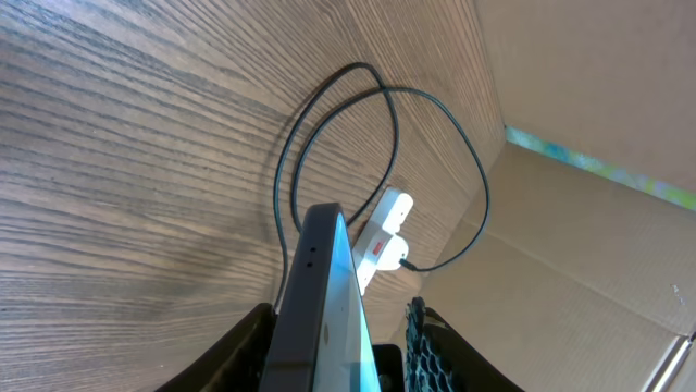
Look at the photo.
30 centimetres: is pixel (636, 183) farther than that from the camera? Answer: yes
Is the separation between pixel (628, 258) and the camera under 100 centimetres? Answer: yes
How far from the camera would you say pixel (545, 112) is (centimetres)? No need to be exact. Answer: 63 centimetres
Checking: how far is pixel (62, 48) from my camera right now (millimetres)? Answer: 176 millimetres
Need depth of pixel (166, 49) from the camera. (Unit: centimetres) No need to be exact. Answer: 21 centimetres
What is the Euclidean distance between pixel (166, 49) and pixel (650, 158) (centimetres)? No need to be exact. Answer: 72 centimetres
